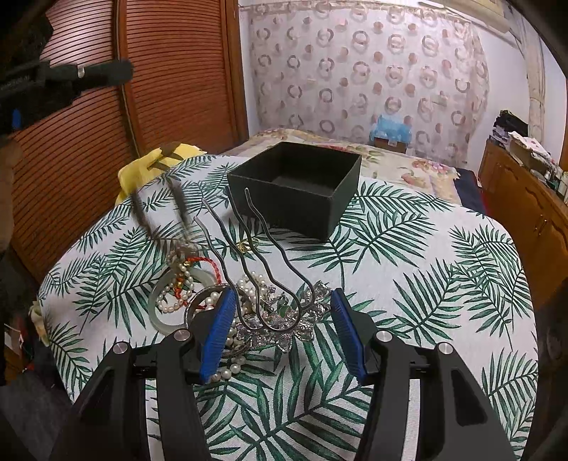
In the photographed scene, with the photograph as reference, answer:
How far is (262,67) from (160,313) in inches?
93.09

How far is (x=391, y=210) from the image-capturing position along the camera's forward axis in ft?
0.88

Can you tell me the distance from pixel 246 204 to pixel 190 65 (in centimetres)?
109.0

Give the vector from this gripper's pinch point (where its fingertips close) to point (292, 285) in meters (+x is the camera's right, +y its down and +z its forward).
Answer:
(0.008, 0.005, 0.064)

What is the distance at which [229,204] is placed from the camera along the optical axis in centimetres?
29.8

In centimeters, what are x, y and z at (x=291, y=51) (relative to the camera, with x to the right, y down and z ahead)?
(8.3, -176.7, 149.8)

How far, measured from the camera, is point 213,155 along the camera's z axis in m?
0.45

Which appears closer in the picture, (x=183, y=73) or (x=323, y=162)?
(x=323, y=162)

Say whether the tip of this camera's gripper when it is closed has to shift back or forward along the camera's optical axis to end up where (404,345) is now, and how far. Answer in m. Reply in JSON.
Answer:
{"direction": "back", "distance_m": 0.063}

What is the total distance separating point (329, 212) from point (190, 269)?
150 mm

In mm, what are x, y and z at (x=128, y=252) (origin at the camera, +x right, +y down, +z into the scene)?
(-205, 17, 238)

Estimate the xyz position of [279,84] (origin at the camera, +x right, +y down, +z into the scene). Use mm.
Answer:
(-35, -1537, 1781)

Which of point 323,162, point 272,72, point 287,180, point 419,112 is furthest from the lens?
point 272,72

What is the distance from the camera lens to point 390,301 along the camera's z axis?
17.1cm

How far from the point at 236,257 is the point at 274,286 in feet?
0.18

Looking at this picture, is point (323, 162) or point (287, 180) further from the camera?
point (287, 180)

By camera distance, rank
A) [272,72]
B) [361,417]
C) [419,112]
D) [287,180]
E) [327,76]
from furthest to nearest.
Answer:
1. [272,72]
2. [327,76]
3. [419,112]
4. [287,180]
5. [361,417]

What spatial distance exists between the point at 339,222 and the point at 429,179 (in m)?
1.02

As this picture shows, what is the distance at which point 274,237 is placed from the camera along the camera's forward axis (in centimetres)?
24.1

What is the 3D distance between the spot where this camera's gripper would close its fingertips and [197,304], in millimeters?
80

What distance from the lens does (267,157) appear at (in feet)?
0.98

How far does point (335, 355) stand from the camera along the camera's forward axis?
0.14 meters

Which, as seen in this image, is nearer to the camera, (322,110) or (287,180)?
(287,180)

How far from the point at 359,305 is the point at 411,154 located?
207.3 centimetres

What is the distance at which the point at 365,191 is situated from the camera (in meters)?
0.30

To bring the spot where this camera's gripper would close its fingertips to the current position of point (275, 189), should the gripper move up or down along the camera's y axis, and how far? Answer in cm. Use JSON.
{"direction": "up", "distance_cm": 8.7}

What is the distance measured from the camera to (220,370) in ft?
0.45
